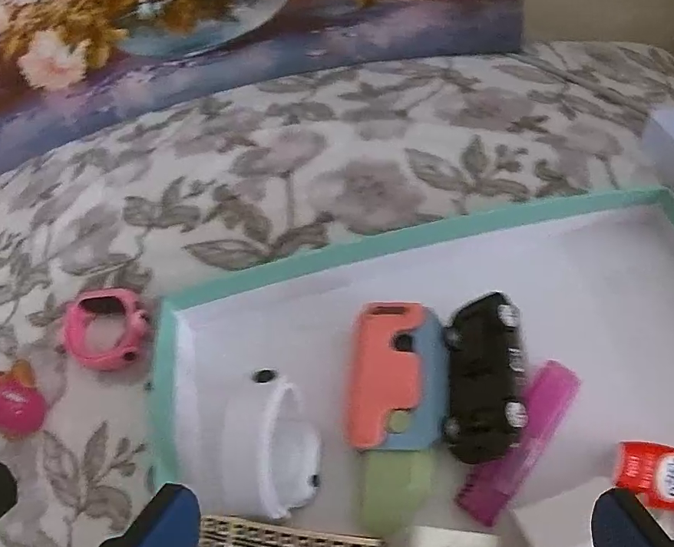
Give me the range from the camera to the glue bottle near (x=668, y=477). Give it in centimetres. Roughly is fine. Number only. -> 14
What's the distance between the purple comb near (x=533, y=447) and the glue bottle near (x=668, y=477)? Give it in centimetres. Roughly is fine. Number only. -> 6
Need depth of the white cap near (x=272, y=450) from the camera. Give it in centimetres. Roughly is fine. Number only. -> 18
